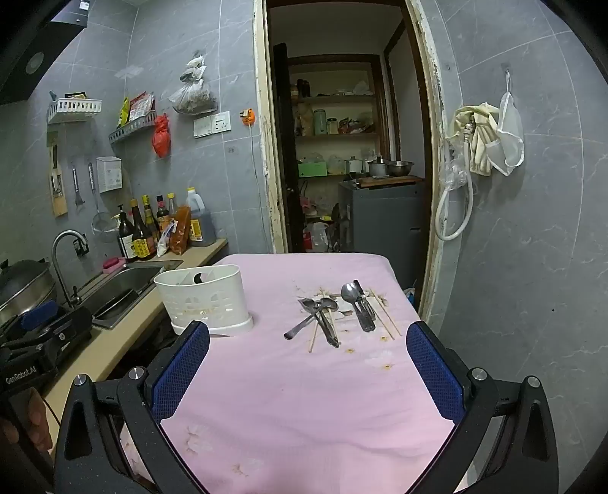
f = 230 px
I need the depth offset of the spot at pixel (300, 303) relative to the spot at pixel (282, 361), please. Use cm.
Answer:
16.1 centimetres
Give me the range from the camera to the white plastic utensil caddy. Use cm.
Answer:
39.5 centimetres
